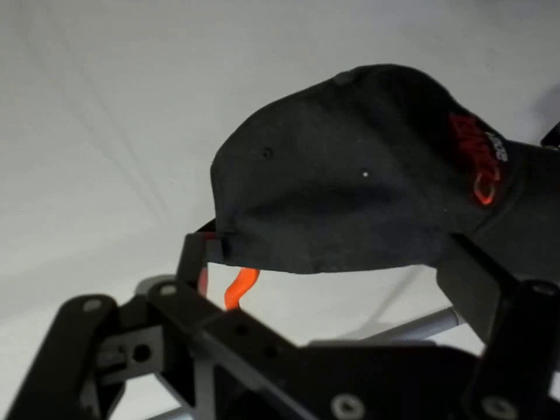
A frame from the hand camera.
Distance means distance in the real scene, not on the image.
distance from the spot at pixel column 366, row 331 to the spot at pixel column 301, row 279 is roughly 14.1cm
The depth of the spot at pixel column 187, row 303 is 10.8cm.
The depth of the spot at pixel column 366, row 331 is 74.8cm.
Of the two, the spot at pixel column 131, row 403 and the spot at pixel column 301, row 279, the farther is the spot at pixel column 301, row 279.
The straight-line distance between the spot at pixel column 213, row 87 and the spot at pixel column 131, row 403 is 63.8cm.
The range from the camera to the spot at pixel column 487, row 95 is 97.0cm.
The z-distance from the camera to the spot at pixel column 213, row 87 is 92.4cm.
